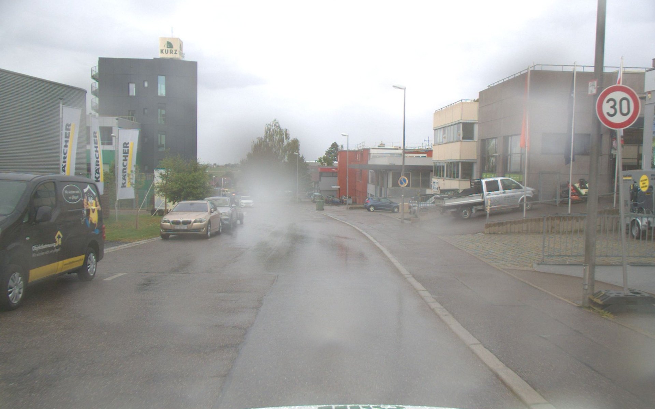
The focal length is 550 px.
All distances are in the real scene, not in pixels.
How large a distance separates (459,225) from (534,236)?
607 cm

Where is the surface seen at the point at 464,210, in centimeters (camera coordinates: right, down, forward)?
(714, 47, 2983)

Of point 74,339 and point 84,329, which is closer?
point 74,339

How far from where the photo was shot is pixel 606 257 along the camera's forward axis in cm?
1413

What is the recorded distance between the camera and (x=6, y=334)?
6041mm

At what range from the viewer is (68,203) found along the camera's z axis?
9.21m

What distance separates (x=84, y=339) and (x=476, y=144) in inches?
1789

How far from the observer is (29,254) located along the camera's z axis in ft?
25.4

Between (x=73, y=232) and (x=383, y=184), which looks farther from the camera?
(x=383, y=184)

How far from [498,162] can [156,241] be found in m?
26.5

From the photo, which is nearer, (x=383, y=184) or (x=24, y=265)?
(x=24, y=265)

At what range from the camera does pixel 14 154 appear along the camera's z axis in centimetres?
2954

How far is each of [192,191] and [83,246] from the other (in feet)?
90.0

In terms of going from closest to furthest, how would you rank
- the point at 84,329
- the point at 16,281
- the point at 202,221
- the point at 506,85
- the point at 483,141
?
the point at 84,329, the point at 16,281, the point at 202,221, the point at 506,85, the point at 483,141

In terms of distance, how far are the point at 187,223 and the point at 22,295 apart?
13612 millimetres

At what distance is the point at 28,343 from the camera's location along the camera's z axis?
5.71 meters

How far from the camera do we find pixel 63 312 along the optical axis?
23.7 feet

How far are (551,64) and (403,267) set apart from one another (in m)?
5.82

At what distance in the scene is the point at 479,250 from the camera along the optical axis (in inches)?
619

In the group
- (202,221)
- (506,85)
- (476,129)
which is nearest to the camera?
(202,221)

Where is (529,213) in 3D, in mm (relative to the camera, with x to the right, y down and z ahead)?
(9942, 606, 27869)

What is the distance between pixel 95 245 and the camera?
10476 mm

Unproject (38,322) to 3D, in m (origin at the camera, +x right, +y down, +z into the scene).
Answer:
(-3.52, 1.39, 6.60)
